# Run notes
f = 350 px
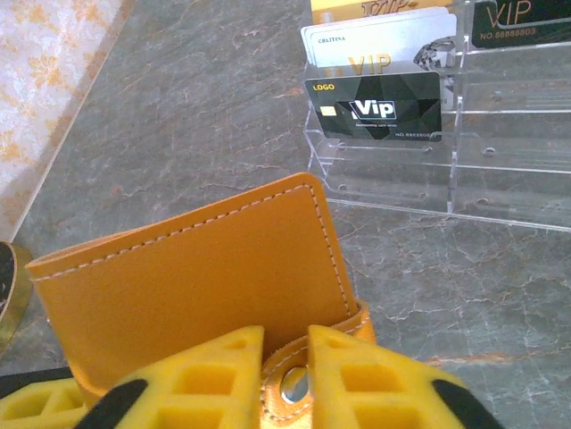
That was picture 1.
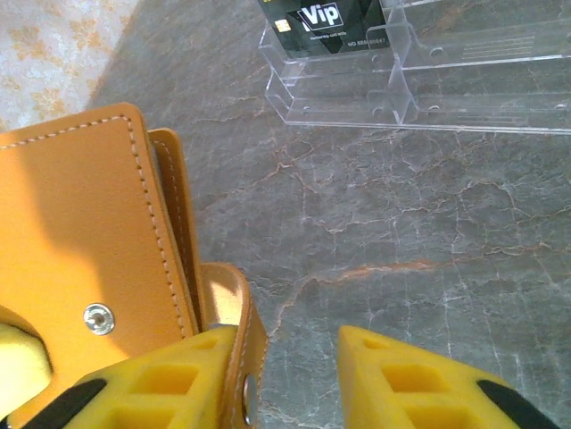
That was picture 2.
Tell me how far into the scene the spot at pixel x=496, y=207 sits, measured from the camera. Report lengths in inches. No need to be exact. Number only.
7
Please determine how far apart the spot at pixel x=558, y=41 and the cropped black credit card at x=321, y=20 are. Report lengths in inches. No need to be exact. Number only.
5
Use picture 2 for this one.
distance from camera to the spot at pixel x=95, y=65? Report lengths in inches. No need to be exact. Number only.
25
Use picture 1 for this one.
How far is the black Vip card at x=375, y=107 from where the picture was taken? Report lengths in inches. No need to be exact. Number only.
9
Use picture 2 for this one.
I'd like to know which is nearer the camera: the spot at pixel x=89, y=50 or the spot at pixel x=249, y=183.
spot at pixel x=249, y=183
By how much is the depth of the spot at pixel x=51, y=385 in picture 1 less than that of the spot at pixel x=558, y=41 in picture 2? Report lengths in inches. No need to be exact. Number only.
2
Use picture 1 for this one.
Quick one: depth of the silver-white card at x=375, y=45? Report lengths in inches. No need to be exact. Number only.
8
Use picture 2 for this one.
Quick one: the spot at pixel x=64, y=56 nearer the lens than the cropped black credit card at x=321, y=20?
nope
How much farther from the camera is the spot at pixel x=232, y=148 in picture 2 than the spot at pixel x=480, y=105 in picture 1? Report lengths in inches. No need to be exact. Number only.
4
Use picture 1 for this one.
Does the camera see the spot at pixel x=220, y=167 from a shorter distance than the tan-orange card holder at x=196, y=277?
nope
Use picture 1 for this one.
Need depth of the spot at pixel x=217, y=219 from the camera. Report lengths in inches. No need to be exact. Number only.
3
